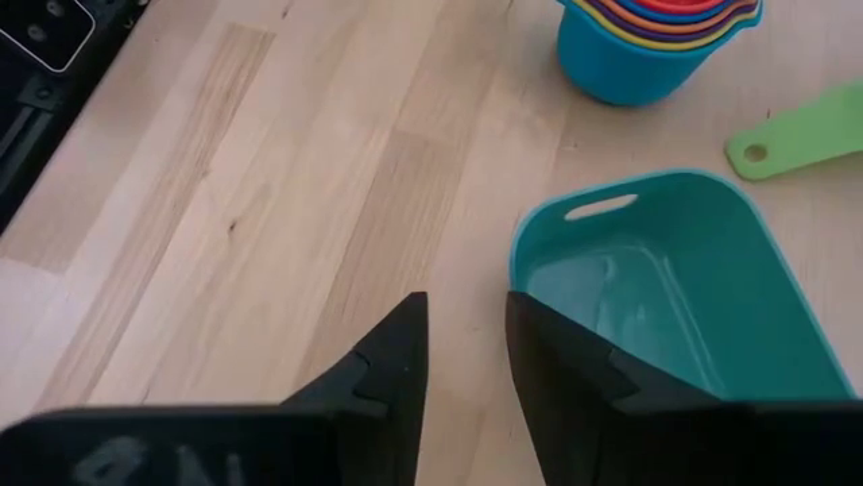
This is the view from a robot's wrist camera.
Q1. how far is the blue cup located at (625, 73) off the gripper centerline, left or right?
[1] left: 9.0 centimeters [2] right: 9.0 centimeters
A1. [2] right: 9.0 centimeters

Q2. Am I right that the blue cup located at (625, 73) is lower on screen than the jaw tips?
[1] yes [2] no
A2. [2] no

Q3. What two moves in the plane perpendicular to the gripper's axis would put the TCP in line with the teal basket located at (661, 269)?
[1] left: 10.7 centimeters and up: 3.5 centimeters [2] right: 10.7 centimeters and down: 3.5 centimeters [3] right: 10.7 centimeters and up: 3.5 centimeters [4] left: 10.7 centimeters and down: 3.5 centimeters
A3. [2] right: 10.7 centimeters and down: 3.5 centimeters

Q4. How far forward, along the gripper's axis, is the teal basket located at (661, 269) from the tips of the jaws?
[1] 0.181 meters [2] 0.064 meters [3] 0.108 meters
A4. [3] 0.108 meters

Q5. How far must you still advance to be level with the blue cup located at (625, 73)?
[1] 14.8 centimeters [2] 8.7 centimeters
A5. [1] 14.8 centimeters

